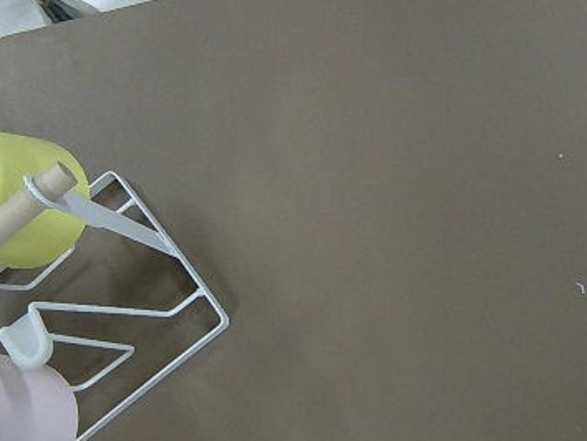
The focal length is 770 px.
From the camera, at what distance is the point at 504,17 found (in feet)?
1.679

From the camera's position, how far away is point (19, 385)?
1.265ft

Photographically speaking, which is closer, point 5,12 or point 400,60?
point 400,60

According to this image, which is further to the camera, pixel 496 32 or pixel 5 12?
pixel 5 12

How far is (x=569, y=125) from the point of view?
490 millimetres

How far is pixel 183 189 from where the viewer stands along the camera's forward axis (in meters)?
0.529

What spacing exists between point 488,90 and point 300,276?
17.5 centimetres

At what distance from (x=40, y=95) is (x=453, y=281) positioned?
31.6cm

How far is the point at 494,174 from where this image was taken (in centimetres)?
49.3

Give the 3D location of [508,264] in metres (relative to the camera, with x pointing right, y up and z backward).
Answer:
(0.136, -0.028, -0.481)

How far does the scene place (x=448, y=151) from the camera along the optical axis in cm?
50.1

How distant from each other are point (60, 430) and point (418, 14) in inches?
13.48

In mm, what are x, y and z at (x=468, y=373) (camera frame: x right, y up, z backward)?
(109, -95, -473)

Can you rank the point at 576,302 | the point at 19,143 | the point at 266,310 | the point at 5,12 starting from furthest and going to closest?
the point at 5,12, the point at 266,310, the point at 576,302, the point at 19,143

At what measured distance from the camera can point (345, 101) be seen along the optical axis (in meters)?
0.520

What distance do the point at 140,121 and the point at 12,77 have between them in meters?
0.102

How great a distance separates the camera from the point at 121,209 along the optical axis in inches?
20.53

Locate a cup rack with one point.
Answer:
(130, 221)
